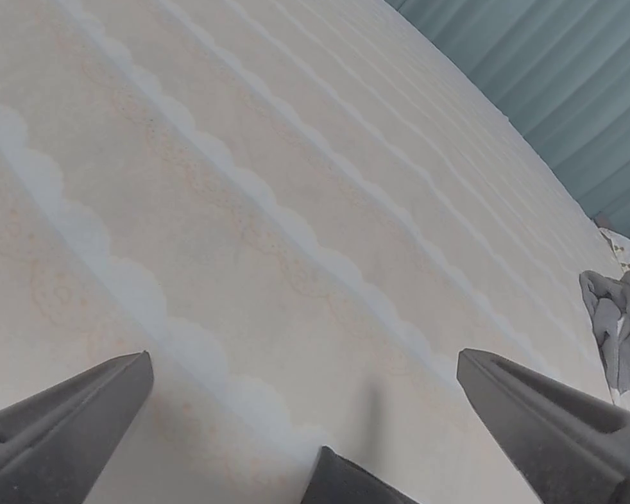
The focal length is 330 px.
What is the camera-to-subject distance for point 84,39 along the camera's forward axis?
5.28 inches

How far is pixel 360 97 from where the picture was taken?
0.949 feet

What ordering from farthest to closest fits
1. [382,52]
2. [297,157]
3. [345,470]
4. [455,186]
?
[382,52], [455,186], [297,157], [345,470]

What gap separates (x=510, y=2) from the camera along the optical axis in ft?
3.183

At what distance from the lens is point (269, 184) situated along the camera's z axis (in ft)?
0.541

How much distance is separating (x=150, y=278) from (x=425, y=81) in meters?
0.539

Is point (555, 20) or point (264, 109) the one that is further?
point (555, 20)

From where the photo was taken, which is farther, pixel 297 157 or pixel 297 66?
pixel 297 66

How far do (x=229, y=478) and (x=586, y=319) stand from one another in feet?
1.575

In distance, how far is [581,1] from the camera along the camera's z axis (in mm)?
837

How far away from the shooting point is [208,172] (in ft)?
0.480

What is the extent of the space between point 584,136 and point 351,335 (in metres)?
1.595

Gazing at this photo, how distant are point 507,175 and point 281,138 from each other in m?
0.440

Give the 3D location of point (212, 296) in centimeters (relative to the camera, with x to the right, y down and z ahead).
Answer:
(-3.8, 1.7, 12.1)

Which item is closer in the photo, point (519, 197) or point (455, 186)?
point (455, 186)

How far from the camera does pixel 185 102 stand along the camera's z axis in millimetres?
158

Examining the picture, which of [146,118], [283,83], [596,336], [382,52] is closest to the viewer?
[146,118]

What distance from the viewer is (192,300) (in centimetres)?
11.6

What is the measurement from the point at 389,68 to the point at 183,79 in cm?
33.7

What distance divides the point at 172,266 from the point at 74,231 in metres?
0.038

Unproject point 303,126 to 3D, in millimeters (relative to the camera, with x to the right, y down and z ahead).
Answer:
(-7, -83, 210)

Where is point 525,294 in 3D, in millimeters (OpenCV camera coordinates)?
(197, 45, 285)

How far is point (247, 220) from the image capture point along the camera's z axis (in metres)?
0.147
